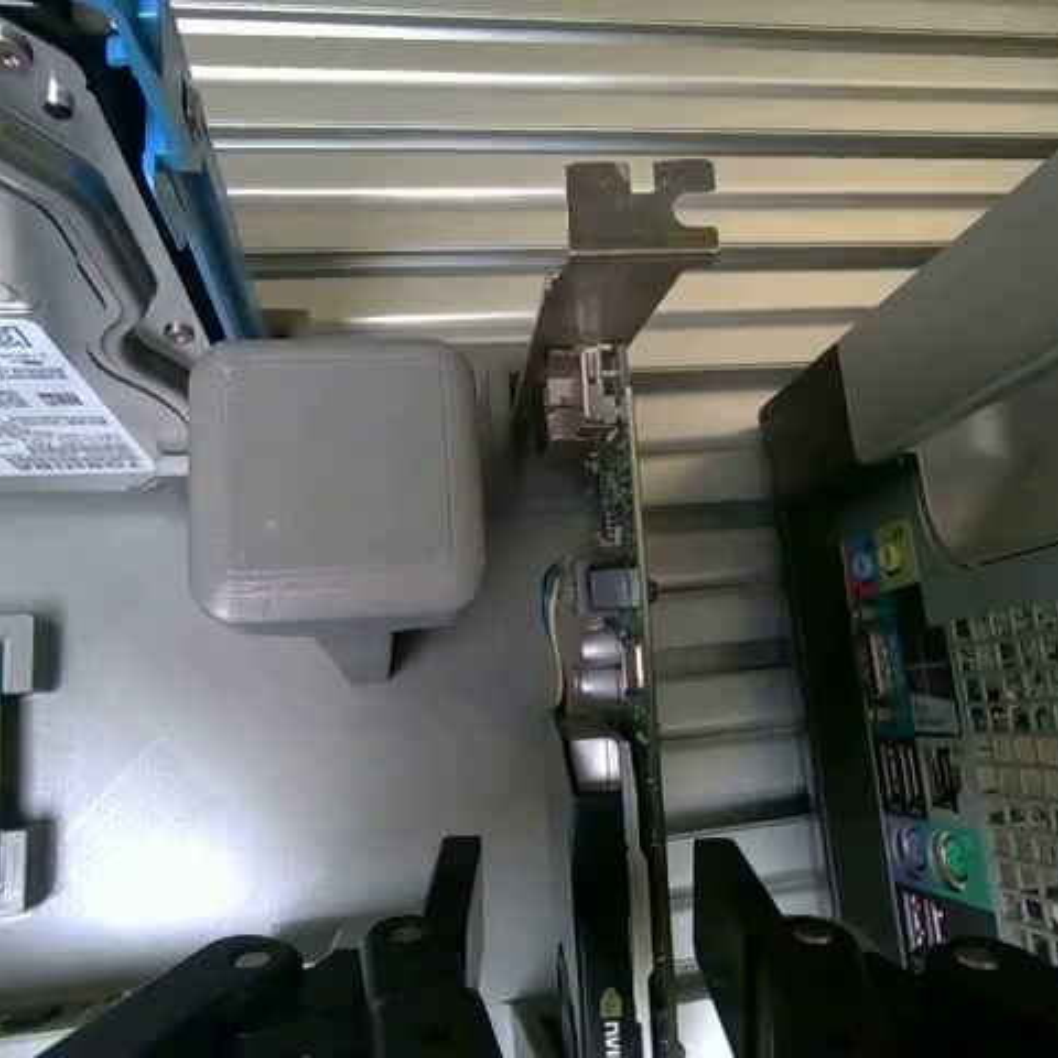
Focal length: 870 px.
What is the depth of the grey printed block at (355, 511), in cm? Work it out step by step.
Actual size: about 2.8 cm
Edges: (188, 511), (483, 511)
Size in pixels = 483 - 188 = 295 px
Depth = focal length * actual size / size in pixels = 870 * 2.8 / 295 = 8.3 cm
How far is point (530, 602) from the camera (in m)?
0.23
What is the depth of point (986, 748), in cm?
17.7
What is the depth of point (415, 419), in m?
0.09
